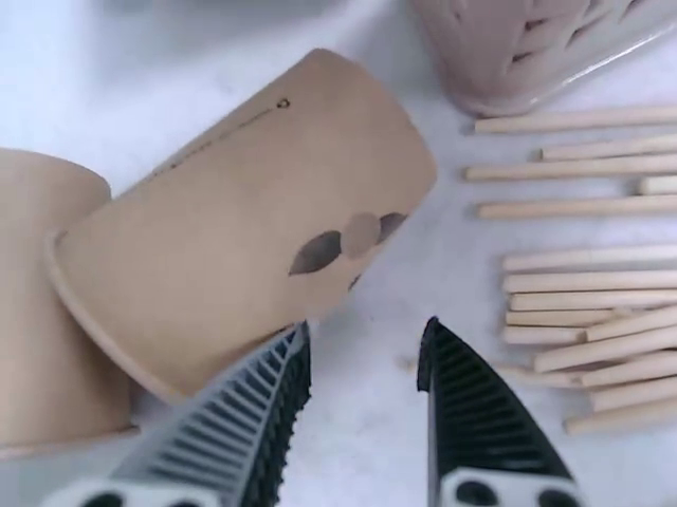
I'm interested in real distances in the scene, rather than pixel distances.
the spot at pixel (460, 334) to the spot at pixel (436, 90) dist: 0.082 meters
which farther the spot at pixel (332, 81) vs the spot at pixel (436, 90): The spot at pixel (436, 90)
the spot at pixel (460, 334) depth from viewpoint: 0.151 meters
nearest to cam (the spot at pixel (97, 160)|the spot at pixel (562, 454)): The spot at pixel (562, 454)
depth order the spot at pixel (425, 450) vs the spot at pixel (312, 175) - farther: The spot at pixel (425, 450)
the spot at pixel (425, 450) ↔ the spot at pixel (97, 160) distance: 0.161 meters
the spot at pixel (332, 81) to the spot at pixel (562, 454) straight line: 0.123 meters
